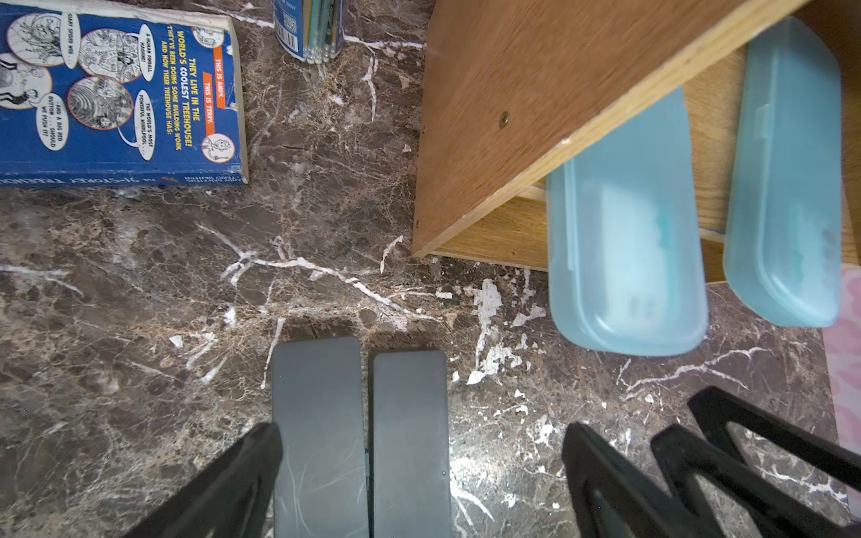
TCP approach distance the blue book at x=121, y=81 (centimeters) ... 20
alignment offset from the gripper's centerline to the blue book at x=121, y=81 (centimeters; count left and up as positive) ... (+23, +10)
